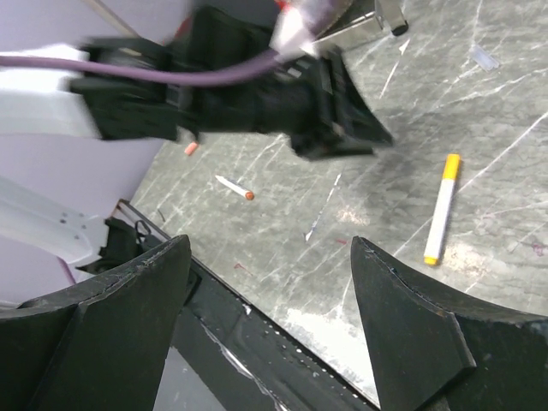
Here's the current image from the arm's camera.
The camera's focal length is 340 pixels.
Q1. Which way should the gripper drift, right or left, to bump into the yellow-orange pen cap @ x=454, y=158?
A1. Right

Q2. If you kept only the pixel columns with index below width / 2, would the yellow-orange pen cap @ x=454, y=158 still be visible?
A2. No

